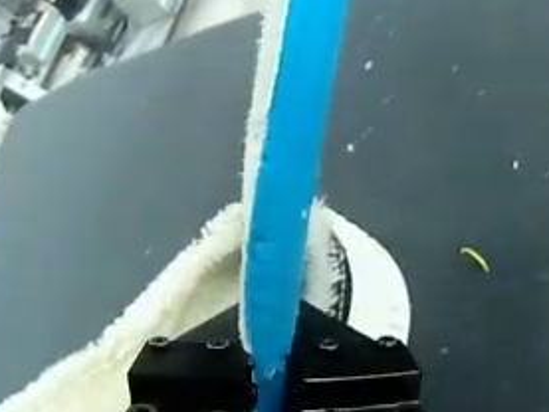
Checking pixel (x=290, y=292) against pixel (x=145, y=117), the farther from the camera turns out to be pixel (x=145, y=117).
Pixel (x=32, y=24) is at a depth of 261.8 centimeters.
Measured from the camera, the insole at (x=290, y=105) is 6.8 centimeters away.
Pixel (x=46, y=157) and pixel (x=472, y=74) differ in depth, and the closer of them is pixel (x=472, y=74).
